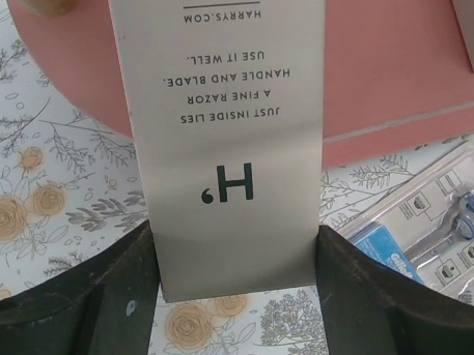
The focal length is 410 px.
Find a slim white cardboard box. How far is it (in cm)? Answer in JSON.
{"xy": [219, 11], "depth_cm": 10.4}
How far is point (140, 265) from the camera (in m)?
0.115
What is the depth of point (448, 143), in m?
0.358
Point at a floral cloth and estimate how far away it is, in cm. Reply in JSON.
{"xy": [29, 187], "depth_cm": 34.6}
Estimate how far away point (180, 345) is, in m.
0.338
